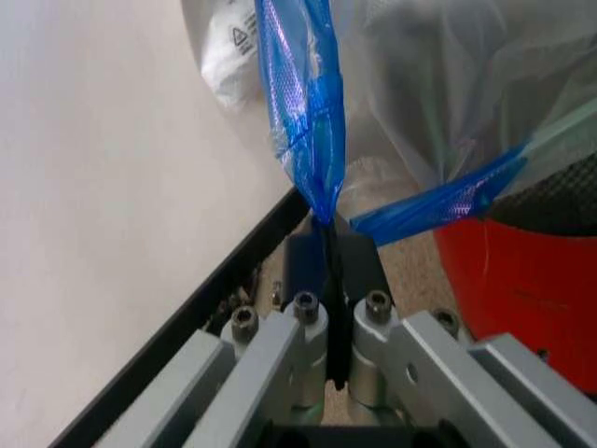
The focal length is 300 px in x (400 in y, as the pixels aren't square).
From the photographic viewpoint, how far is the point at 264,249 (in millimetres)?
534

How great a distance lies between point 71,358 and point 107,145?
256 mm

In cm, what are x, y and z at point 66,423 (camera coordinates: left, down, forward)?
(36.9, 23.5, 48.1)

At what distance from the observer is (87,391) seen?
48.0 centimetres

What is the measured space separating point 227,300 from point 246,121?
0.753ft

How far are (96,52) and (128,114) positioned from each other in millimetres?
60

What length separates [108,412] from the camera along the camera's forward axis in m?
0.499

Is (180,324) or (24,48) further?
(180,324)

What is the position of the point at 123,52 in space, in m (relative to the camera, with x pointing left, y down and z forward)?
(0.213, -0.161, 0.369)

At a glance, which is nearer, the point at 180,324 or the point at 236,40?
the point at 236,40

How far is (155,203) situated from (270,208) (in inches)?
7.16

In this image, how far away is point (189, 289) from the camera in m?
0.504

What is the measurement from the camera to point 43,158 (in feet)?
1.202

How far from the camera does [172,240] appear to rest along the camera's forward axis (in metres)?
0.465

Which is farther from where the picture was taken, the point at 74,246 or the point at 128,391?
the point at 128,391

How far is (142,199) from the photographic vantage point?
429 mm

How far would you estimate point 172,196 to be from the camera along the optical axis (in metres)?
0.445

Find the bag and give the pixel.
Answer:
(303, 112)
